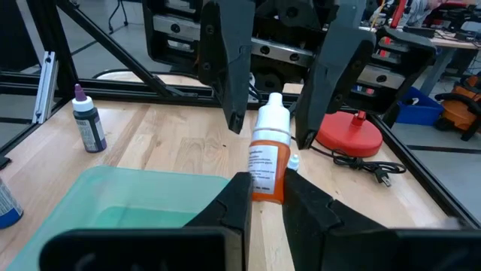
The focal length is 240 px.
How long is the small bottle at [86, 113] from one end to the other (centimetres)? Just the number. 11.5
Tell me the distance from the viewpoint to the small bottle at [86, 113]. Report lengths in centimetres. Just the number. 37.7
